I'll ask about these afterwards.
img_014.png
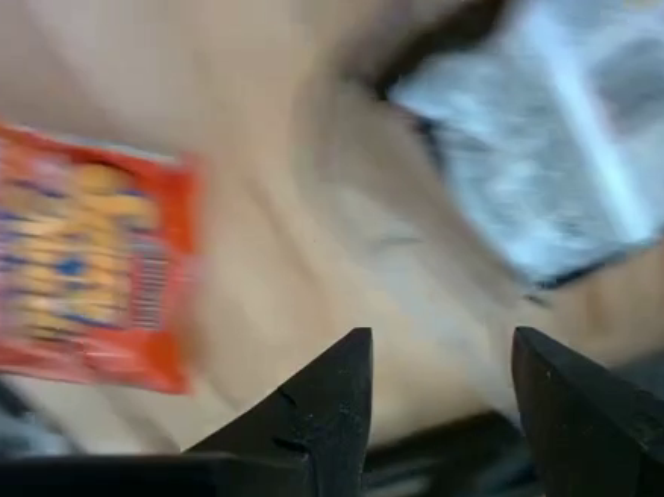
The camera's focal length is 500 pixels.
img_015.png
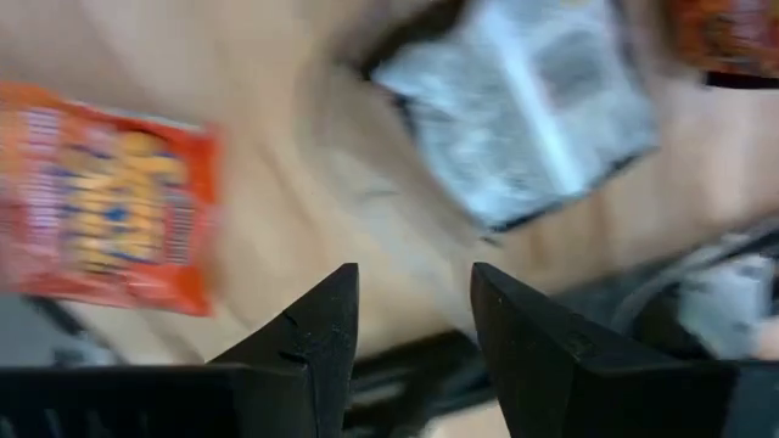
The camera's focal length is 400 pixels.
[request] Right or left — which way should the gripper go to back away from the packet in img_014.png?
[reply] right
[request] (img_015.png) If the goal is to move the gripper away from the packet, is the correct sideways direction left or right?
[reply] right
